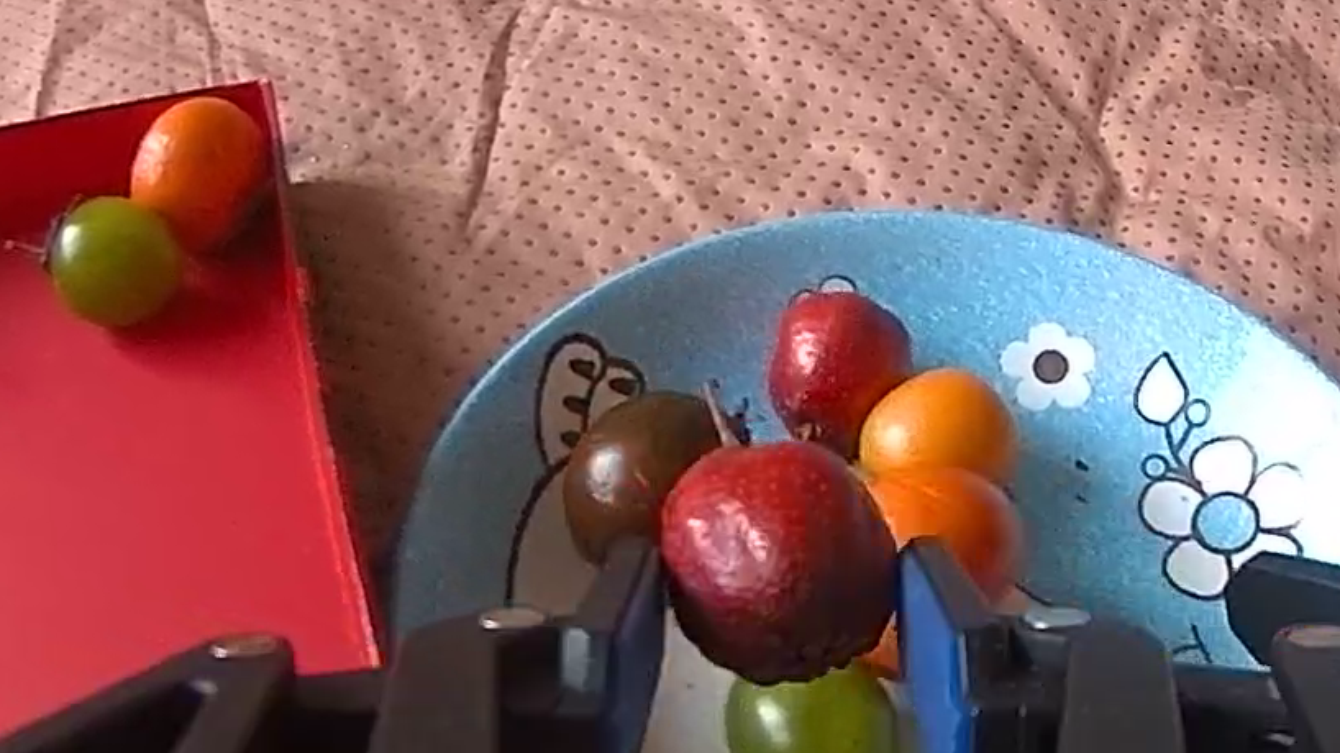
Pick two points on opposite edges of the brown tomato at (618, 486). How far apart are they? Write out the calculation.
Real size ≈ 3.5 cm
Endpoints: (577, 546), (682, 395)
Apparent size = √((682 − 577)² + (546 − 395)²) = 184 px
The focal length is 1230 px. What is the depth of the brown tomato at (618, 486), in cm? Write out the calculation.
Depth = focal length × real size / apparent size = 1230 × 3.5 / 184 = 23.4 cm
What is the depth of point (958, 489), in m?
0.228
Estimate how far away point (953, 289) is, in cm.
28.6
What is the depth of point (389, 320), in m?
0.273
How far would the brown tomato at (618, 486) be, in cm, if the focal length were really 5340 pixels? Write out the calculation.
Depth = focal length × real size / apparent size = 5340 × 3.5 / 184 = 101.6 cm
